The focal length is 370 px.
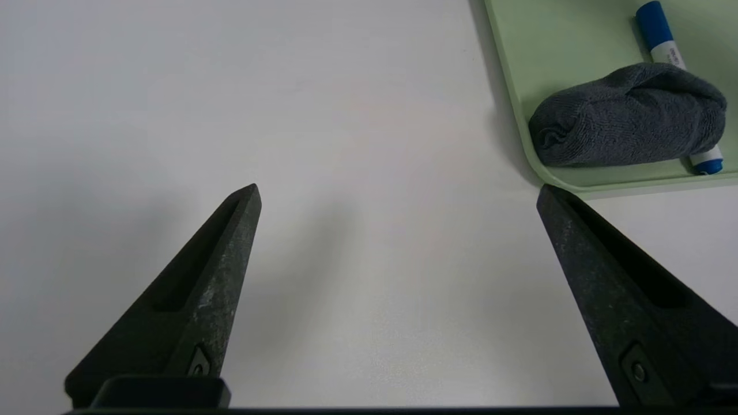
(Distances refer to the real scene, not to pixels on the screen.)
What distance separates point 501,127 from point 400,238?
111mm

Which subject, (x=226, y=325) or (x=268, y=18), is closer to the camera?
(x=226, y=325)

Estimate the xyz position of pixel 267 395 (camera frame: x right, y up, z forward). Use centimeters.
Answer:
(-5.2, -10.1, 19.6)

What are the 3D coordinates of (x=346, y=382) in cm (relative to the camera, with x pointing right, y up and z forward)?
(-1.0, -9.7, 20.3)

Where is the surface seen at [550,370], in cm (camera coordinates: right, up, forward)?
(11.1, -10.0, 22.2)

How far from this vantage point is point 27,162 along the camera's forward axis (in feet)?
0.68

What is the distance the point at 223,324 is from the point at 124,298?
0.480ft

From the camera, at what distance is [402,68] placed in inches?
10.33

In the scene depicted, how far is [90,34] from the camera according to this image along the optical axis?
0.769ft

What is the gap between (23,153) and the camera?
0.688 ft

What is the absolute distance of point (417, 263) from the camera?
22.7 centimetres

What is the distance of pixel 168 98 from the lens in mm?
231

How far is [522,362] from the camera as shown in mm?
221

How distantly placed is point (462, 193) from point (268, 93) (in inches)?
5.60

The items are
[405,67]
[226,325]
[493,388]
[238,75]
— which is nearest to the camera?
[226,325]

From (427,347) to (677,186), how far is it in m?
0.22

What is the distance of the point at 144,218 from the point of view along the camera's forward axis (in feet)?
0.69

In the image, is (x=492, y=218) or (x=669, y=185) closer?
(x=492, y=218)

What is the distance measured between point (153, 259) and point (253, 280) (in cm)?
5.6

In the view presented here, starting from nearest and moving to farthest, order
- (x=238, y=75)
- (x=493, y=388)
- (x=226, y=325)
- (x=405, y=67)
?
(x=226, y=325) < (x=493, y=388) < (x=238, y=75) < (x=405, y=67)

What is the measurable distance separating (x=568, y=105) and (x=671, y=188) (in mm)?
125

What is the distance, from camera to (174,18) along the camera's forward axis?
246 mm

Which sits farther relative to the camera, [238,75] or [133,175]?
[238,75]
